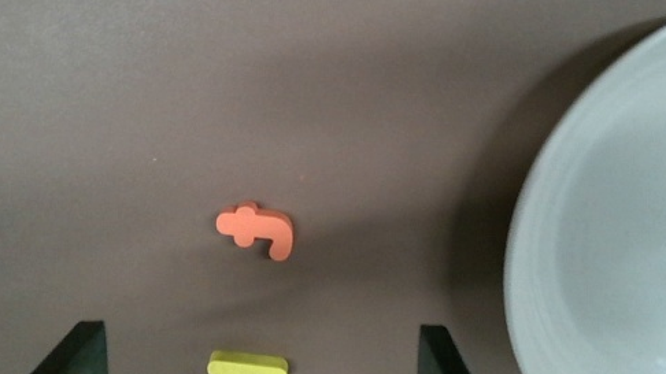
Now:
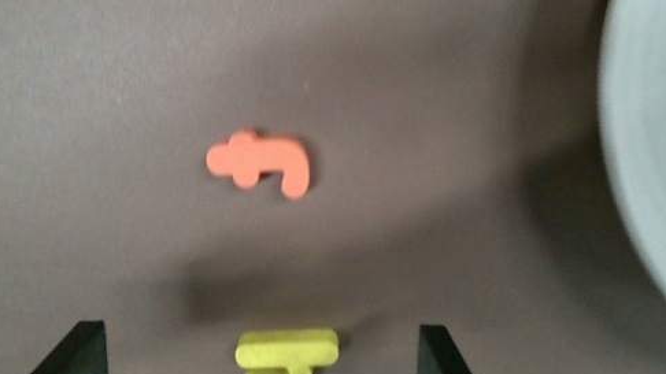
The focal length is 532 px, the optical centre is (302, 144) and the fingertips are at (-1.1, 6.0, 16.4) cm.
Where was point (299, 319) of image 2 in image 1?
[261, 347]
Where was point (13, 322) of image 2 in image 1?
[32, 313]
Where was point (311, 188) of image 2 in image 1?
[292, 255]
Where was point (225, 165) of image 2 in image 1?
[230, 228]
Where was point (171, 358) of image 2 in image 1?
[156, 361]
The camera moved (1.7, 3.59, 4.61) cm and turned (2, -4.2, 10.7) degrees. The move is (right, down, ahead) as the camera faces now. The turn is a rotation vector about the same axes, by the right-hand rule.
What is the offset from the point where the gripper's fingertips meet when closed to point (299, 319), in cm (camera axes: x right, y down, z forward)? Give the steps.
Match in image 1: (261, 347)
Lens distortion: small
With the camera's turn undone = (261, 347) rotated by (-2, 4.2, -10.7) degrees = (340, 369)
Parallax in y = 369 - 319 = 50 px
Pixels from centre = 369 - 144 = 225 px
Depth = (focal length * move down - pixels from centre * move ahead) / parallax = (532 * 3.59 - 225 * 4.61) / 50 = (1909.88 - 1037.25) / 50 = 872.63 / 50 = 17.5 cm
Right of the camera = (x - centre x) * depth / focal length = (299 - 302) * 17.5 / 532 = -0.1 cm
Down from the camera = (y - centre y) * depth / focal length = (319 - 144) * 17.5 / 532 = 5.8 cm
Offset = (right, down, depth) - fingertips = (-0.1, 5.8, 17.5) - (-1.1, 6.0, 16.4) = (1.0, -0.2, 1.1) cm
Would closing now pinch that exact spot? maybe
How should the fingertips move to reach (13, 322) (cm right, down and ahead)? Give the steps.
Match in image 1: (32, 313)
Lens distortion: small
With the camera's turn undone = (32, 313) rotated by (-2, 4.2, -10.7) degrees = (113, 371)
Parallax in x = 113 - 13 = 100 px
Pixels from centre = 113 - 302 = -189 px
Depth = (focal length * move right - pixels from centre * move ahead) / parallax = (532 * 1.7 - (-189) * 4.61) / 100 = (904.4 - (-871.29)) / 100 = 1775.69 / 100 = 17.8 cm
Right of the camera = (x - centre x) * depth / focal length = (13 - 302) * 17.8 / 532 = -9.7 cm
Down from the camera = (y - centre y) * depth / focal length = (322 - 144) * 17.8 / 532 = 6.0 cm
Offset = (right, down, depth) - fingertips = (-9.7, 6.0, 17.8) - (-1.1, 6.0, 16.4) = (-8.6, 0.0, 1.4) cm
Would closing now pinch that exact spot? no
